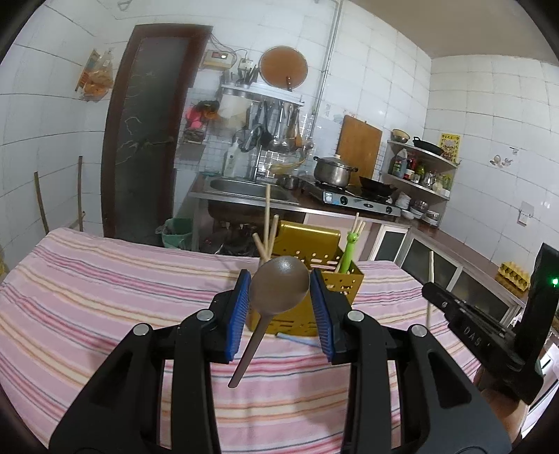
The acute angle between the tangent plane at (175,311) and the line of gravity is 90°.
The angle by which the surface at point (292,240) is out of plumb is 6°.
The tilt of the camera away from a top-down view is 68°.
